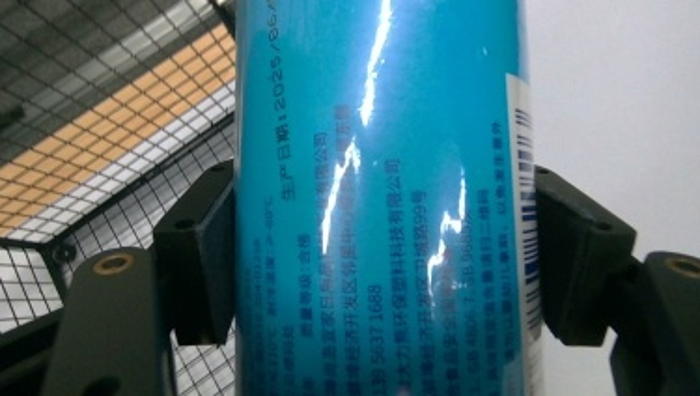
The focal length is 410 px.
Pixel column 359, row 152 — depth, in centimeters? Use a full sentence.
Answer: The camera depth at pixel column 359, row 152 is 6.7 centimeters.
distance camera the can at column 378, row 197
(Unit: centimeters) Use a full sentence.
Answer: The distance between the lens and the can at column 378, row 197 is 6.7 centimeters.
